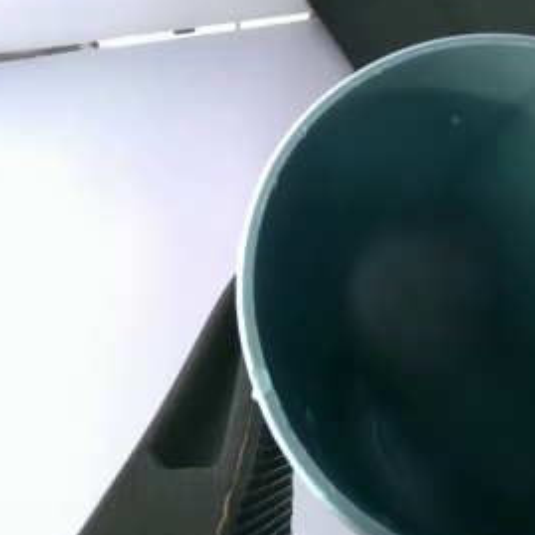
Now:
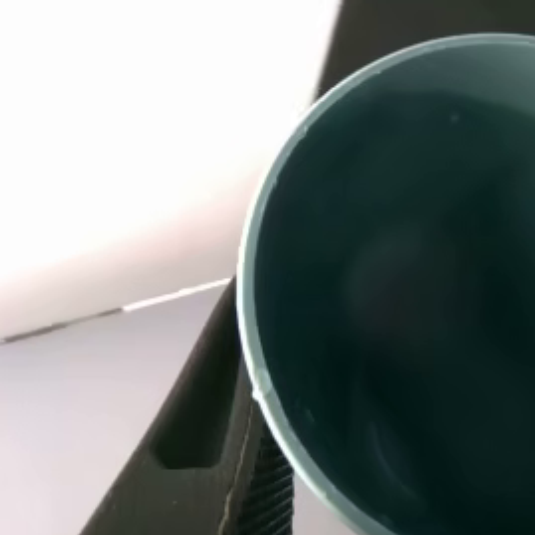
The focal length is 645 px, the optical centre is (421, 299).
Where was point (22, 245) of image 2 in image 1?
out of view
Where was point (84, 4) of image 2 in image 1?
out of view
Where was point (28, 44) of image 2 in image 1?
out of view
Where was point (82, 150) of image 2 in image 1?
out of view
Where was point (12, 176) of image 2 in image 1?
out of view
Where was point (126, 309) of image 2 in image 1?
[113, 43]
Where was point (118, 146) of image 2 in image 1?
out of view
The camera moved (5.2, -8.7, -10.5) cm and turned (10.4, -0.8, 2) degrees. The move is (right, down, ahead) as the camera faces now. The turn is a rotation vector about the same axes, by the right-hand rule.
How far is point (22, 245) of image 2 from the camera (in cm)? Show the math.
Same point in image 1: out of view, so can't triangulate
Depth ≈ 43.3 cm
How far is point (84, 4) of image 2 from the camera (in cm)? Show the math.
Same point in image 1: out of view, so can't triangulate
Depth ≈ 32.9 cm
